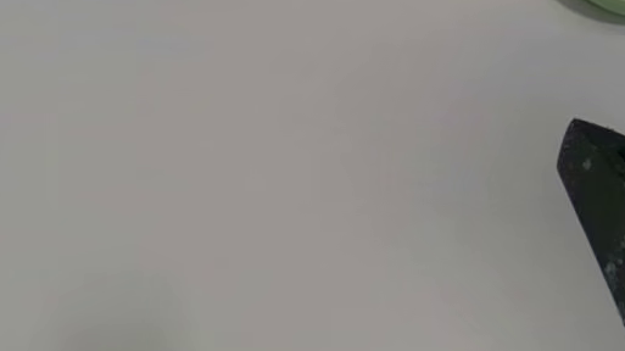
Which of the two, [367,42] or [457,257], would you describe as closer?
[457,257]

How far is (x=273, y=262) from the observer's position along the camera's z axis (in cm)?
29.6

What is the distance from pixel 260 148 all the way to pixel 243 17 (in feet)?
0.233

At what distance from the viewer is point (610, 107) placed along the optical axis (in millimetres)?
347

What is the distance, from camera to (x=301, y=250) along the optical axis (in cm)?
29.9

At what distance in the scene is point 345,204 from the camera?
1.022 ft

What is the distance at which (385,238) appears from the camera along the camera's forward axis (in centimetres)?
30.5

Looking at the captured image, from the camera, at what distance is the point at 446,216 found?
312 mm

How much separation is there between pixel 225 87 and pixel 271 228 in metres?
0.070

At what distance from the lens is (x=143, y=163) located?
312mm

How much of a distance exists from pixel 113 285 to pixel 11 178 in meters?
0.064

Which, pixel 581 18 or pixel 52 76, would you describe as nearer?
pixel 52 76

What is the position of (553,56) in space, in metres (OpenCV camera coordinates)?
(0.104, -0.052, 0.358)

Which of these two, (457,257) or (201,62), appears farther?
(201,62)

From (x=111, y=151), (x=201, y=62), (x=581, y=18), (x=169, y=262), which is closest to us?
(x=169, y=262)

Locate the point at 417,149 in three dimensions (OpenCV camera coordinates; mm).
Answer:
(41, -11, 327)

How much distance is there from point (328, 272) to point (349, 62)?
100 millimetres

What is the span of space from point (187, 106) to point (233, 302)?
0.090 m

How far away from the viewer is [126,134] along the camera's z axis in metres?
0.318

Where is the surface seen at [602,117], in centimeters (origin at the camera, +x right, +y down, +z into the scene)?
(11.9, -2.4, 34.3)

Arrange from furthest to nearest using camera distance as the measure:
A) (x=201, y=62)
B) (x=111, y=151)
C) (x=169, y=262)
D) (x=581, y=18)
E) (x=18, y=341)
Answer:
(x=581, y=18) > (x=201, y=62) > (x=111, y=151) > (x=169, y=262) > (x=18, y=341)

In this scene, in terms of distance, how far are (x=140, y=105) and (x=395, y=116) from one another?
0.350 ft

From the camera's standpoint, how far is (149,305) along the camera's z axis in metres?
0.282
